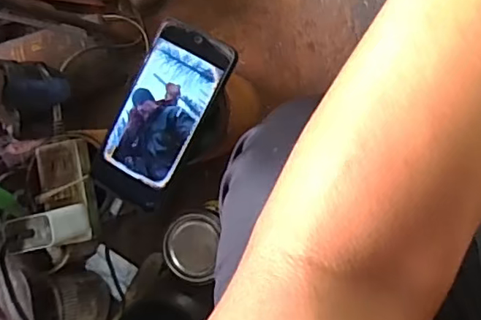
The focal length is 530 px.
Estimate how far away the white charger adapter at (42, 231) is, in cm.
47.8
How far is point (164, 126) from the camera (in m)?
0.473
